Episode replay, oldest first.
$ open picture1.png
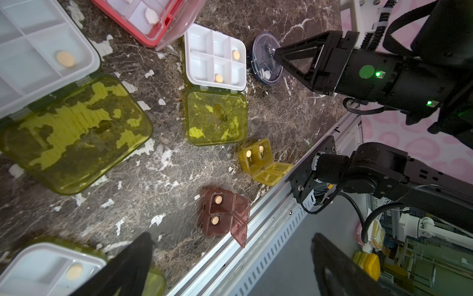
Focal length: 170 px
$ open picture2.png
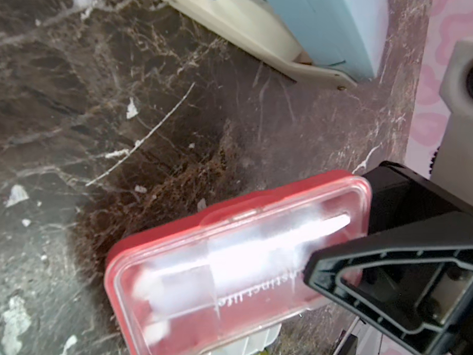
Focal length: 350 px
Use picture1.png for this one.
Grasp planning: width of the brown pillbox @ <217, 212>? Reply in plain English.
7.2 cm wide.
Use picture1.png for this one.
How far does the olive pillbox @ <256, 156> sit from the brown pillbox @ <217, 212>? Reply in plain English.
Best guess: 10.1 cm.
